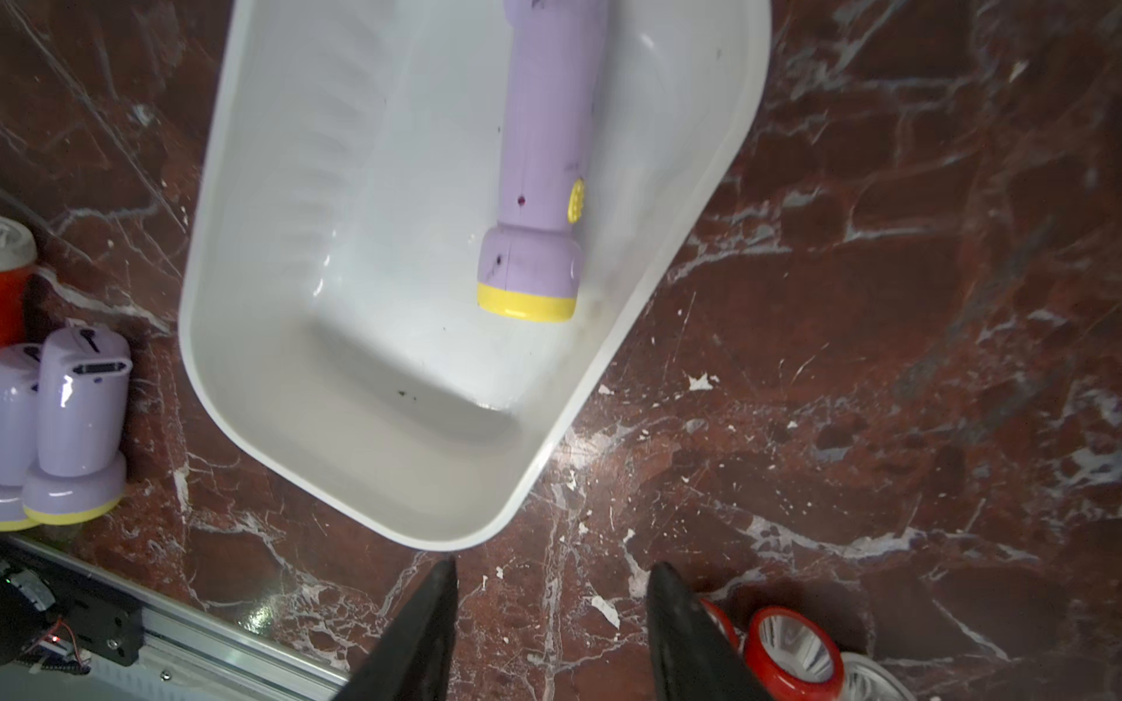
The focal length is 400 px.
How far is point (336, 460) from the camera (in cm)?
19.8
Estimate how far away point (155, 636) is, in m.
0.346
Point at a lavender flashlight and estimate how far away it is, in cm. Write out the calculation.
Location: (532, 259)
Endpoints: (502, 153), (587, 162)
Apparent size = sqrt((587 - 502)^2 + (162 - 153)^2) = 85 px
Real size ≈ 3.4 cm
Distance from the camera = focal length * real size / apparent size = 400 * 3.4 / 85 = 16.0 cm
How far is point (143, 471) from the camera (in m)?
0.292
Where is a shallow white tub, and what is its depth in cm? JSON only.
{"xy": [407, 400], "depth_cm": 23.6}
